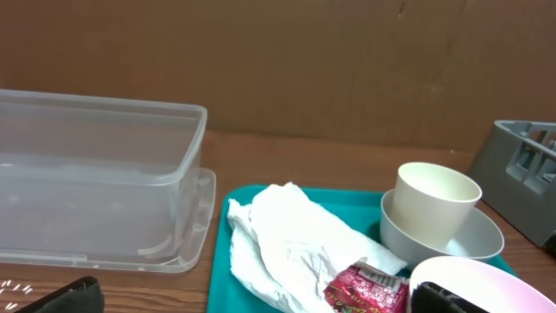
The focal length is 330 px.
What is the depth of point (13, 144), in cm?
43.2
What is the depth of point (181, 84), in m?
0.568
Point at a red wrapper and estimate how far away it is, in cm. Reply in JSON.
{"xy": [368, 298], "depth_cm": 26.3}
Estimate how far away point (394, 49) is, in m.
0.537
